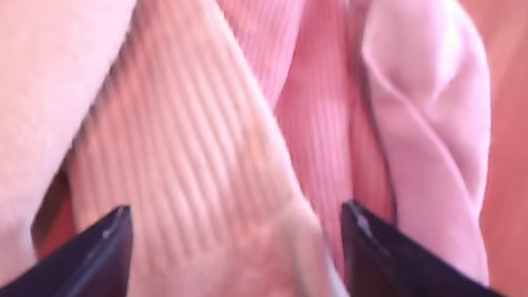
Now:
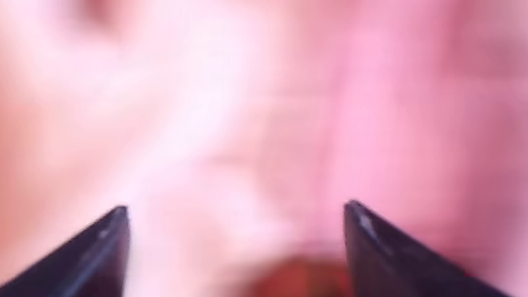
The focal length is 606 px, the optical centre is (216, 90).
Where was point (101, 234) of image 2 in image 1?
on the gripper
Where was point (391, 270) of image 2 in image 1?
on the gripper
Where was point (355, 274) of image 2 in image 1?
on the gripper
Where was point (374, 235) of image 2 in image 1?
on the gripper
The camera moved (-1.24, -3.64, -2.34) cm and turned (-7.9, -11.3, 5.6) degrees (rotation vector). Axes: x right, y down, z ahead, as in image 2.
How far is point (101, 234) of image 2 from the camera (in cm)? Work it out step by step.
Same point in image 1: it moves with the camera, so can't triangulate
Estimated depth ≈ 11.5 cm
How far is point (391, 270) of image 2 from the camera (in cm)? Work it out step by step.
Same point in image 1: it moves with the camera, so can't triangulate
Estimated depth ≈ 10.3 cm
